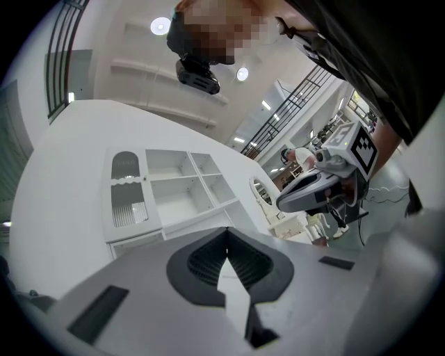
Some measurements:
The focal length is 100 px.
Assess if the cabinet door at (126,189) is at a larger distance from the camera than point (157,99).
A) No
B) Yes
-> A
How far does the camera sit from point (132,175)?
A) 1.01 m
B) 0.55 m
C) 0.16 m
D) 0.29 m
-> B
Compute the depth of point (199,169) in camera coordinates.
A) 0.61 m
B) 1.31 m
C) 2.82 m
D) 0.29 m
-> B
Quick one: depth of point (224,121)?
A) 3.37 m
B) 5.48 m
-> B
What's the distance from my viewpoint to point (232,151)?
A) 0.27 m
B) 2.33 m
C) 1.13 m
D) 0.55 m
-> B
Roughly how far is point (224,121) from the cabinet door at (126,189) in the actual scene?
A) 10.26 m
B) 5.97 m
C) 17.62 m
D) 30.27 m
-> B
